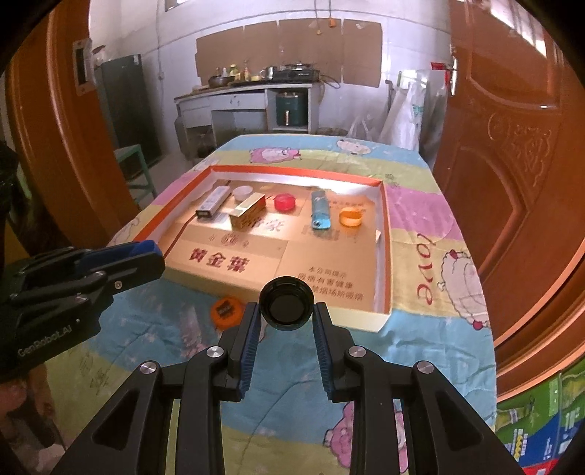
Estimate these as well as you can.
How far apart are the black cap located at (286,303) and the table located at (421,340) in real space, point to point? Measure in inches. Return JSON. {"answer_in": 5.7}
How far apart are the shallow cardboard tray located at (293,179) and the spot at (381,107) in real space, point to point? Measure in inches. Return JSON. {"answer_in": 72.9}
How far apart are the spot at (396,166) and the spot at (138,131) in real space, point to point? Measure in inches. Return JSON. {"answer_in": 108.5}
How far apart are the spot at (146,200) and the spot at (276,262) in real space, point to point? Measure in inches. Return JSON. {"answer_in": 74.3}
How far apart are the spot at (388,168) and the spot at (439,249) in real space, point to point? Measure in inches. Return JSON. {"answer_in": 9.5}
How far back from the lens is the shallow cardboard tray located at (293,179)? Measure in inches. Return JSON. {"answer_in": 13.9}
